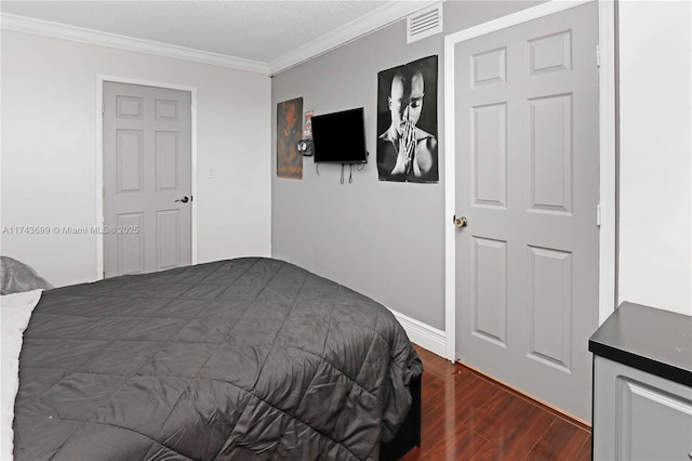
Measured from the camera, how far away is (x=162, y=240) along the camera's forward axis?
414cm

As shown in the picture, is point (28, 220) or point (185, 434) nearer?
point (185, 434)

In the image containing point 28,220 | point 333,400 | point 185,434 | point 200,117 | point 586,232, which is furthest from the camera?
point 200,117

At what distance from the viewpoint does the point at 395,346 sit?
65.9 inches

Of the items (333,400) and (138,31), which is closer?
(333,400)

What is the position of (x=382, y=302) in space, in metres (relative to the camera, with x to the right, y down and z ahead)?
(0.30, 0.59, 3.28)

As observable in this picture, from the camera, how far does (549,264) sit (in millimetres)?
2125

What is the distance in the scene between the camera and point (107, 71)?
3.71 metres

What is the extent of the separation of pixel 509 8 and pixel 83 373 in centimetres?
257

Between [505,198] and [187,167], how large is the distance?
129 inches

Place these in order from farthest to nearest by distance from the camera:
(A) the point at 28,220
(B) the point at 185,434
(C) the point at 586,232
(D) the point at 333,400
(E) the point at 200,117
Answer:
(E) the point at 200,117
(A) the point at 28,220
(C) the point at 586,232
(D) the point at 333,400
(B) the point at 185,434

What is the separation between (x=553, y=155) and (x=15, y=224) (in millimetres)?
4079

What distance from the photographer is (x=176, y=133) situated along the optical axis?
4141mm

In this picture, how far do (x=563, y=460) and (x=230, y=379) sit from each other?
1523 mm

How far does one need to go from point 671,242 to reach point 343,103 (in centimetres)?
273

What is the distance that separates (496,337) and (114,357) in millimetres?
2028

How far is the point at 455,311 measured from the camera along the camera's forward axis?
8.70 ft

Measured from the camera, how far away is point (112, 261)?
153 inches

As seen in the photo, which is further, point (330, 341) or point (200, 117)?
point (200, 117)

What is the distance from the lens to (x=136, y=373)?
3.88ft

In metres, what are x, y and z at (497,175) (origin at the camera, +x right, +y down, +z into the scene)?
(0.89, -0.32, 2.35)

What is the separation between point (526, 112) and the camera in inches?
85.7

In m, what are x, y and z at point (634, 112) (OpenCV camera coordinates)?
(1.01, -0.42, 1.41)
